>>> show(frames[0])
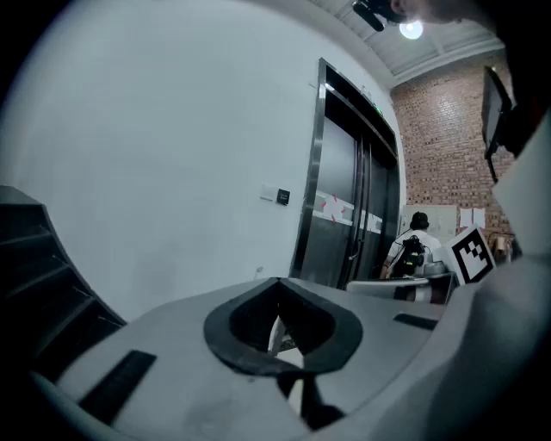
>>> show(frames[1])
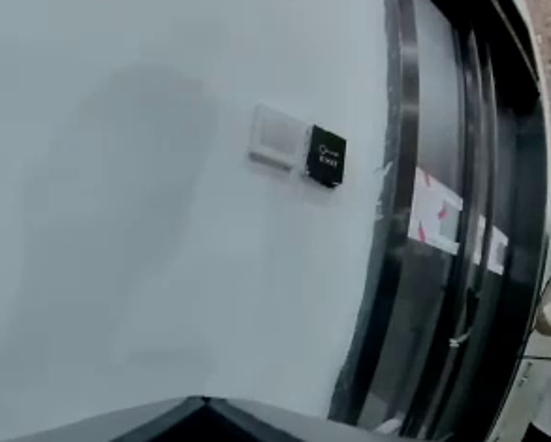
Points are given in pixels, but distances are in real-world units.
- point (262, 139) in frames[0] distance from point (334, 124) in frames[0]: 103.8 cm.
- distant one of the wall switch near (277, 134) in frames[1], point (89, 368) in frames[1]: The wall switch near (277, 134) in frames[1].
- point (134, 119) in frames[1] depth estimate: 33.3 cm.
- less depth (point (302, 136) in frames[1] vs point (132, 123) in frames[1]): Point (132, 123) in frames[1].
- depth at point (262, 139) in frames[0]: 71.3 cm.
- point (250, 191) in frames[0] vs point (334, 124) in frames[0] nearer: Point (250, 191) in frames[0].
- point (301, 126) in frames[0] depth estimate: 83.1 cm.
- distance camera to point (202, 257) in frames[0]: 62.5 cm.
